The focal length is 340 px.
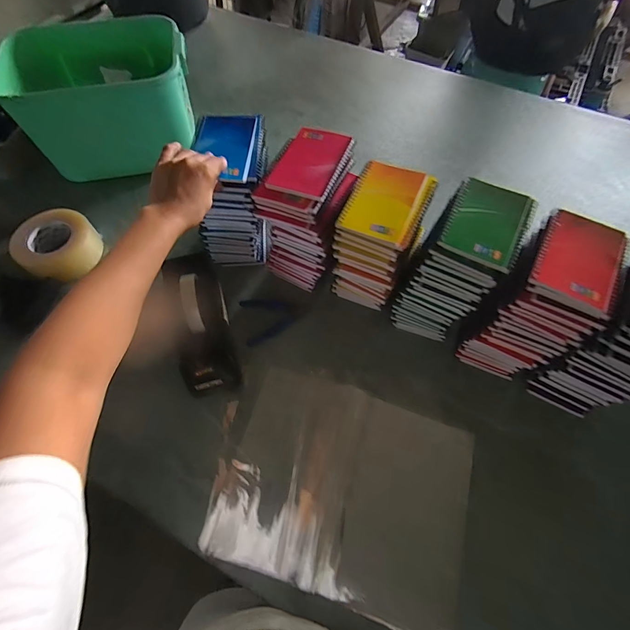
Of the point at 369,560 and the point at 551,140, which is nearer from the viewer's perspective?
the point at 369,560

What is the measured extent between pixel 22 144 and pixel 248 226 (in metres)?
0.52

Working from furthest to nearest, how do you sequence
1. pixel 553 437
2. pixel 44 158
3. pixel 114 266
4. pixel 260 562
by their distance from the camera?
pixel 44 158
pixel 553 437
pixel 260 562
pixel 114 266

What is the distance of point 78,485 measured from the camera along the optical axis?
8.15 inches

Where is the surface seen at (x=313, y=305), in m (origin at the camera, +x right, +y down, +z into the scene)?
(-0.004, -0.015, 0.580)

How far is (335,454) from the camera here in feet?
1.54

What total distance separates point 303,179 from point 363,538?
1.597 feet

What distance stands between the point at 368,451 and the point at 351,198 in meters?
0.35

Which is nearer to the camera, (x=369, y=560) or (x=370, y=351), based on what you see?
(x=369, y=560)

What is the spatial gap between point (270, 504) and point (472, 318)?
0.41 meters

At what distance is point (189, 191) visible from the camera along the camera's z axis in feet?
1.23

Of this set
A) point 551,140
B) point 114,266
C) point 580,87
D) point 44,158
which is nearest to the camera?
point 114,266

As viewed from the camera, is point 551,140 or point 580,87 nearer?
point 551,140

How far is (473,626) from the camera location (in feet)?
1.29

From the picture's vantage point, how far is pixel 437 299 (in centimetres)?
47.9

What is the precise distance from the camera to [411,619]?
0.40 meters

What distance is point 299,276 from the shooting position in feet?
1.87

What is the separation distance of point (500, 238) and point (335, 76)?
2.717ft

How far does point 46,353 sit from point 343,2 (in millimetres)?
2316

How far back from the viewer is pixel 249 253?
1.967 feet

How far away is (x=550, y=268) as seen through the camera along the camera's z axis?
39.8cm

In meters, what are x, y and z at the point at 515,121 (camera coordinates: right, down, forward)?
(0.495, -0.476, 0.862)

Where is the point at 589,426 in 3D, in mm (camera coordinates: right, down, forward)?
(402, 166, 500)
